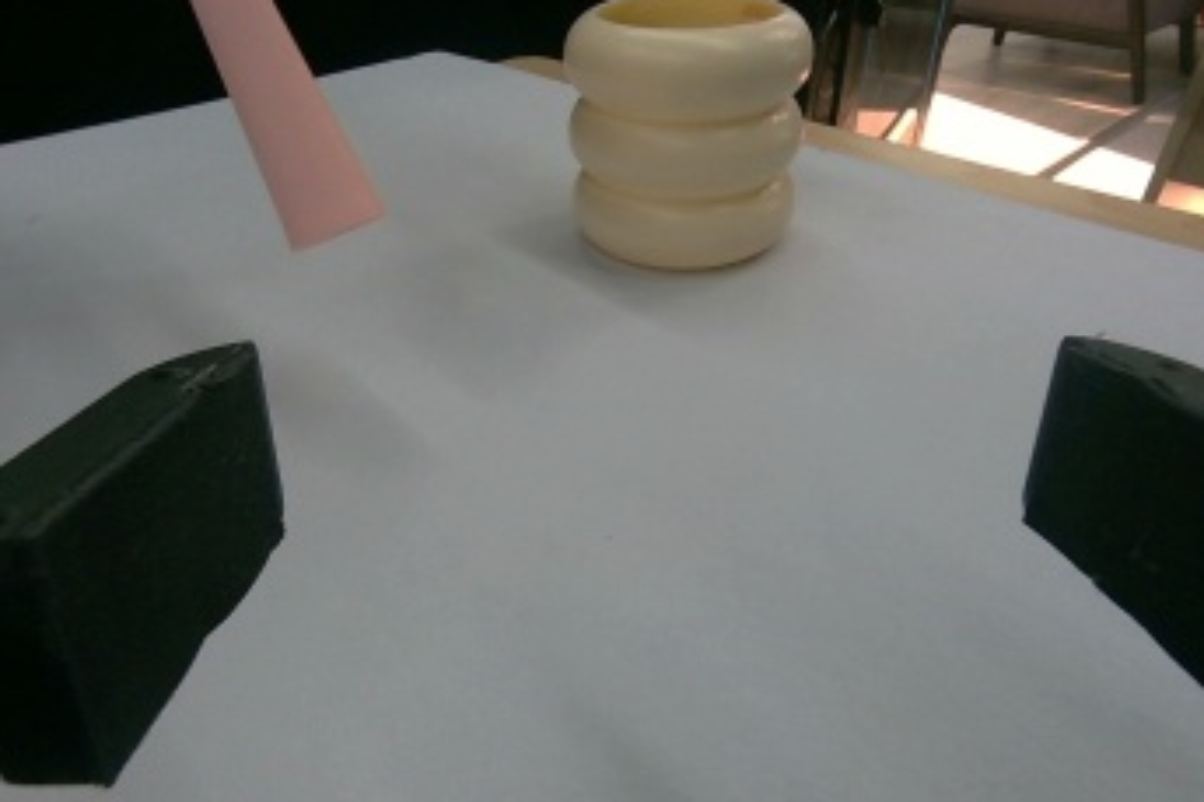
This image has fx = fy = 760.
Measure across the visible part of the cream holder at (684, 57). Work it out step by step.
Physical size ≈ 9.8 cm
Opposite edges: (568, 129), (799, 129)
Size in pixels = 799 − 568 = 231 px
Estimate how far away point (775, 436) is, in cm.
24.8
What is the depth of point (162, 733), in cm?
17.0
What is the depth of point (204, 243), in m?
0.375
